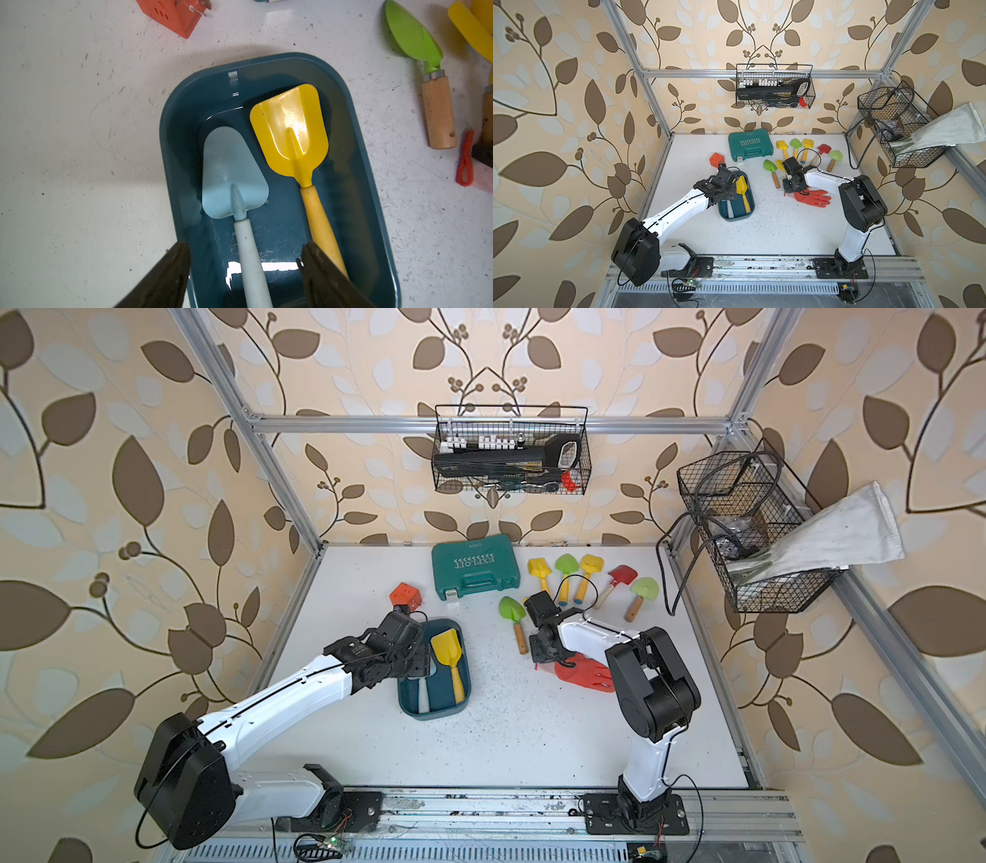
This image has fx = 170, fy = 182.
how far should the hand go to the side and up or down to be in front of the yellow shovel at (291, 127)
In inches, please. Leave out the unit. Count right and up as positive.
[1.9, 1.1]
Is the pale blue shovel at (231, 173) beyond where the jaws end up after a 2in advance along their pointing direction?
Yes.
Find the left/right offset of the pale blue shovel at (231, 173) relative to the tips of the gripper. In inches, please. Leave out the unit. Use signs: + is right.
-0.6
